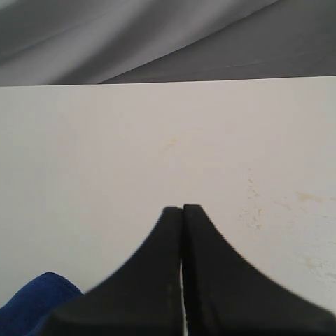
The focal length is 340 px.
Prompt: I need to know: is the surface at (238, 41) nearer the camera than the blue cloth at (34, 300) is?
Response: No

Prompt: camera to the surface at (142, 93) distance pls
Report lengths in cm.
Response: About 64.7 centimeters

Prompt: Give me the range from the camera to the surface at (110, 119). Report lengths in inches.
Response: About 22.4 inches

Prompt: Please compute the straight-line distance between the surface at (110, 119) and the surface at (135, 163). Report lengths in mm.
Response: About 141 millimeters

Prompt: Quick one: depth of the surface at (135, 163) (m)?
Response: About 0.461 meters

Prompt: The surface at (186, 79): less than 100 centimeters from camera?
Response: No

